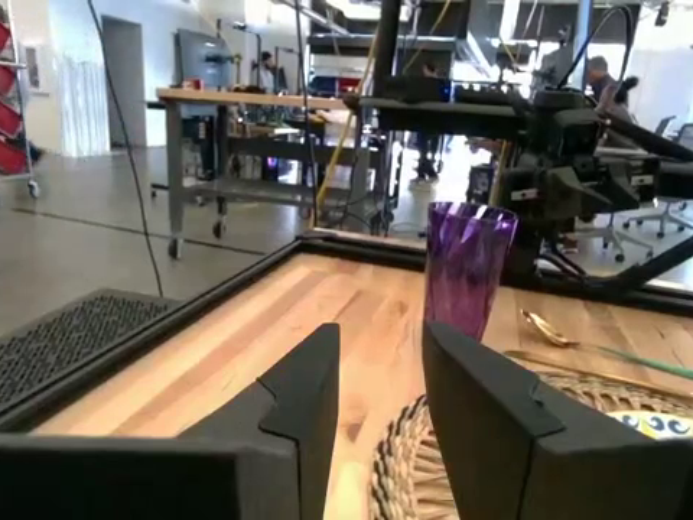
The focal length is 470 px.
**Work out how far pixel x=19, y=145 is from pixel x=378, y=93. Answer in millimetres.**
3960

**Is pixel x=378, y=93 or is pixel x=19, y=145 the farther one from the camera?**
pixel x=19, y=145

**how far is it pixel x=111, y=23 to pixel x=211, y=305
Answer in millimetres.**
6222

**Estimate the camera's range to pixel x=211, y=305. Answer in millimetres.**
571

**Is the camera more than 6000mm away from pixel x=175, y=204?**
No

